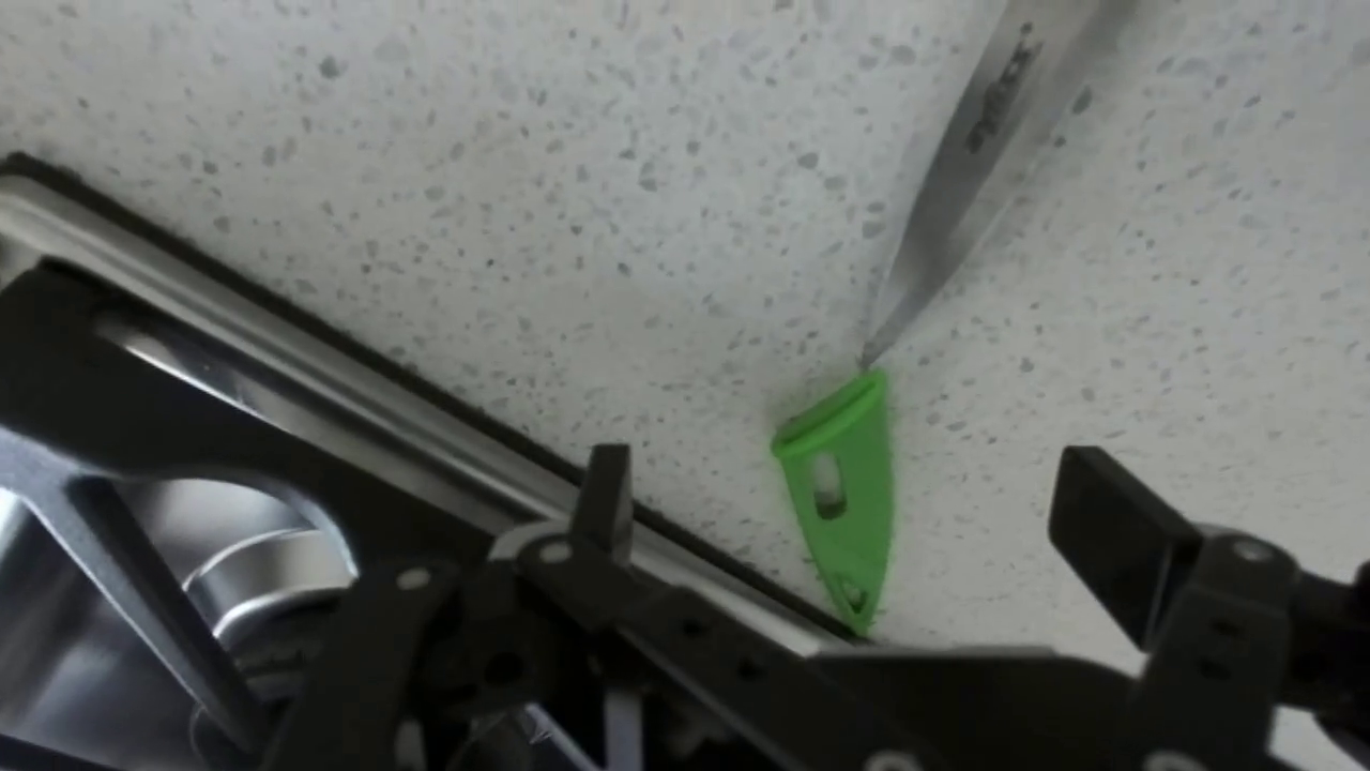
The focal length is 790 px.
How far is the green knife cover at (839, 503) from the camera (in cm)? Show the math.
Physical size: about 2.7 cm
Edge pixels: (792, 507), (894, 500)
Apparent size = sqrt((894 - 792)^2 + (507 - 500)^2) = 102 px
Distance from the camera = focal length * physical size / apparent size = 790 * 2.7 / 102 = 20.9 cm
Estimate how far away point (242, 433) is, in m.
0.155
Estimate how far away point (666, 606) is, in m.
0.095
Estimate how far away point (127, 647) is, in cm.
29.5
